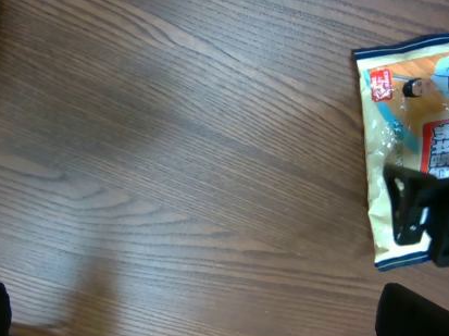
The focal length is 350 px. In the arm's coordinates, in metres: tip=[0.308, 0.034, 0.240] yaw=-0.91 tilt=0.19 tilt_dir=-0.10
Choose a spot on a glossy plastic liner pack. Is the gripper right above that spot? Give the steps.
Glossy plastic liner pack: pixel (429, 76)
Going straight down, the gripper lands at: (152, 129)
Gap right in the image ≈ 0.274 m
Gap up in the image ≈ 0.051 m
Image right, in the arm's axes = (cos(yaw), sin(yaw)) = (cos(-0.91), sin(-0.91)) = (0.614, -0.790)
Image up, in the arm's axes = (-sin(yaw), cos(yaw)) = (0.790, 0.614)
Move = gap right × image right + gap up × image up = 0.274 × (0.614, -0.790) + 0.051 × (0.790, 0.614) = (0.209, -0.185) m
Target = tip + move = (0.308, 0.034) + (0.209, -0.185) = (0.517, -0.151) m
Length of the move = √(0.209² + (-0.185)²) = 0.279 m
Lined up (within 0.02 m)? 0.279 ≥ 0.02, so no
